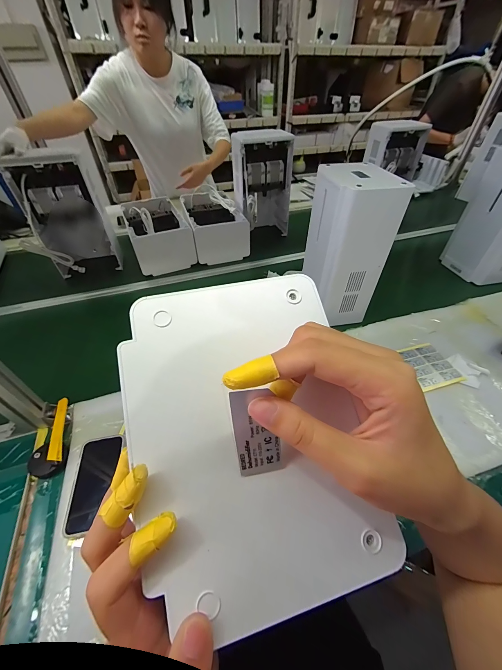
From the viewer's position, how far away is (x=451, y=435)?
1.708 feet

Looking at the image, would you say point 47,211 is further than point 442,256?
No

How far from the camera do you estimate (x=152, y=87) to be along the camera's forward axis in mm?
1066

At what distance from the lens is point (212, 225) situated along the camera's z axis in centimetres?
90.6

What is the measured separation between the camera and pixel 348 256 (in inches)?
23.62

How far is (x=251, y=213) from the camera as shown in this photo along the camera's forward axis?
1.011 meters

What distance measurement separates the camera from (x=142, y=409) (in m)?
0.157

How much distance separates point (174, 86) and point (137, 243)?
0.750 m

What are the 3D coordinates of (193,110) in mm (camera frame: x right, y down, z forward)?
(-244, -950, 1137)

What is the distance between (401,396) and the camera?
0.115m

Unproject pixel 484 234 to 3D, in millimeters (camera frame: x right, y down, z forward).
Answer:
(729, -314, 824)

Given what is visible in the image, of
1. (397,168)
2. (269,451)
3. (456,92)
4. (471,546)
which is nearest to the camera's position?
(269,451)

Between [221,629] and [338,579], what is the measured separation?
0.213 ft

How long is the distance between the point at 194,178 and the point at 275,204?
0.364 metres

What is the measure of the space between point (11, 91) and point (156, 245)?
1.966 ft

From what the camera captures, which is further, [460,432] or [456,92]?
[456,92]

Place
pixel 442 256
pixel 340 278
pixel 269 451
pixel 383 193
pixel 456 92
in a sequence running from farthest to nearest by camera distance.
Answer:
1. pixel 456 92
2. pixel 442 256
3. pixel 340 278
4. pixel 383 193
5. pixel 269 451

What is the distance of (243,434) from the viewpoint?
0.465ft

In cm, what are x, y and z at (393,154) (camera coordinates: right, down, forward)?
(58.7, -74.3, 109.3)

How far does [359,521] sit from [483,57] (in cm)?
216.4

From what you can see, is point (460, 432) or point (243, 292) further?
point (460, 432)

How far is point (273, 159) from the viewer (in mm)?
949

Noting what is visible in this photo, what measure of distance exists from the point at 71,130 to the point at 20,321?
67.6 cm
